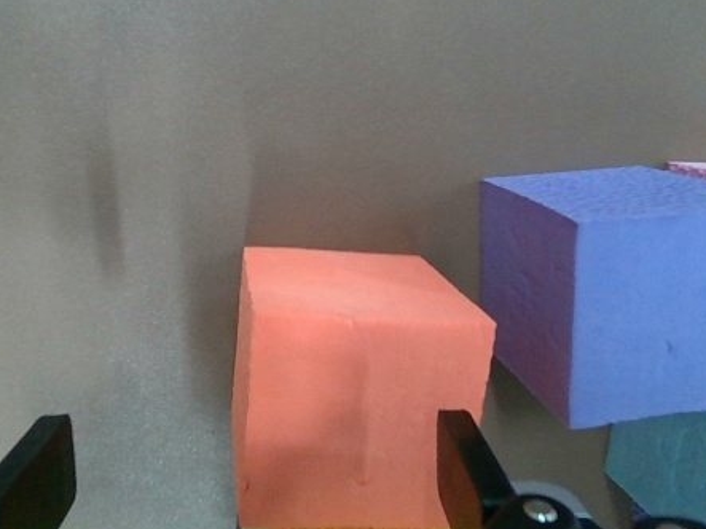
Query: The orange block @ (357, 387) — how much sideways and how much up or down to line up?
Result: right by 0.025 m; up by 0.015 m
